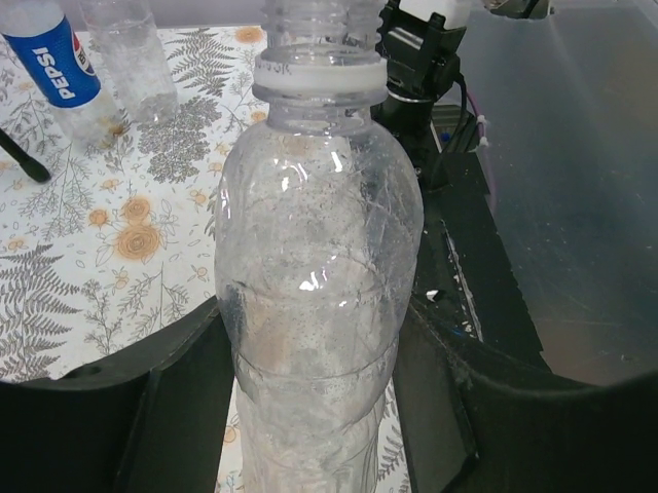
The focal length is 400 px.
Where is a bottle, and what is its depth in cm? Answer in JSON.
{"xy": [319, 216], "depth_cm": 9.2}
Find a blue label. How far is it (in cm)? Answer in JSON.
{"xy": [53, 57], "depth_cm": 36.7}
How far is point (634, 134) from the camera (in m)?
0.513
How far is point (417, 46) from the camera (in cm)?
36.9
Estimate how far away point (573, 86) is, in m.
0.556
